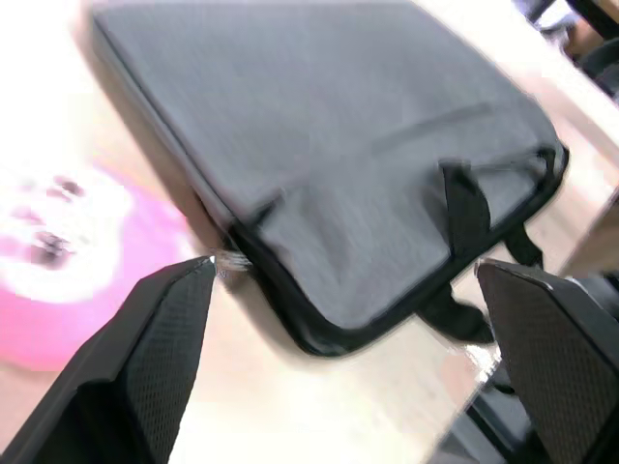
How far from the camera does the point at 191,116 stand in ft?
0.729

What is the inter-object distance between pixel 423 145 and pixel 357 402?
17.4cm

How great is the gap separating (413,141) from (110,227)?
20.0 cm

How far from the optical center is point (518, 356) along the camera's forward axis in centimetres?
8.3

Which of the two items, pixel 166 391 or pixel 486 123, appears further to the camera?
pixel 486 123

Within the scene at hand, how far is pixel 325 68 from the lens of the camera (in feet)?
0.916

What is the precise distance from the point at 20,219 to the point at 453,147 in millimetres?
271

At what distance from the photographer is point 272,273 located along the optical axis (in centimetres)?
19.2

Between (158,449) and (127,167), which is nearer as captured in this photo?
(158,449)

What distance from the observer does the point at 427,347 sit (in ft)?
0.763

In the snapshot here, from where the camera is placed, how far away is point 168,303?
0.240ft

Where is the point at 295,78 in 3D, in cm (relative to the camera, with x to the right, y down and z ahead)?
(-1.0, -10.5, 26.2)

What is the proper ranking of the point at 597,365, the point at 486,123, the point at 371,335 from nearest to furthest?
the point at 597,365, the point at 371,335, the point at 486,123

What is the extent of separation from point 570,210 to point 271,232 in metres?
0.310

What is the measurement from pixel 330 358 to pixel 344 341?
0.021 m

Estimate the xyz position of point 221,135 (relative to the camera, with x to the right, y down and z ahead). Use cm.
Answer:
(-5.1, -5.5, 21.9)

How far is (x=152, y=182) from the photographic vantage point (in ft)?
0.745

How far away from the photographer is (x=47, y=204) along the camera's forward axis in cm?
19.6

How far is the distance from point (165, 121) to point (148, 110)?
0.050 ft

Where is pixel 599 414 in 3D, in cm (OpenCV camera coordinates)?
(4.7, 3.0, 6.1)

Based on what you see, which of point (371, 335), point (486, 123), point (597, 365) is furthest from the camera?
point (486, 123)

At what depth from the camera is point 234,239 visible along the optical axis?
7.94 inches
